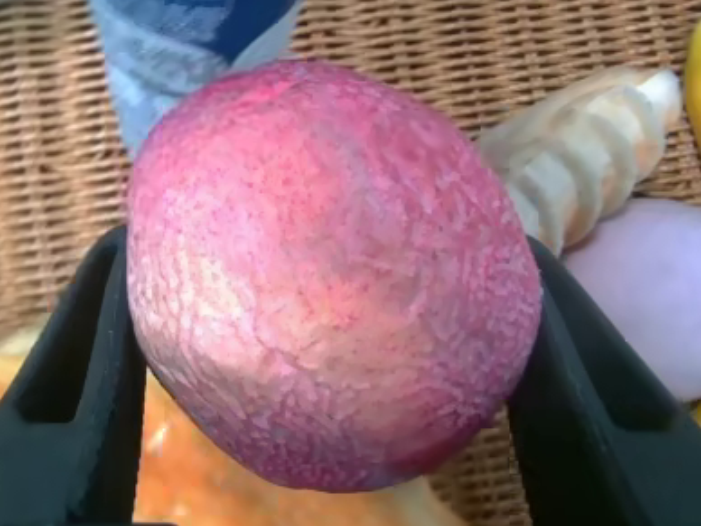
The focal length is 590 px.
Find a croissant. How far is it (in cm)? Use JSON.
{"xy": [573, 150], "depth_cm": 17.4}
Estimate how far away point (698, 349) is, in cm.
18.1
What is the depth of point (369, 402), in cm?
8.2
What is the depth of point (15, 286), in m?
0.211
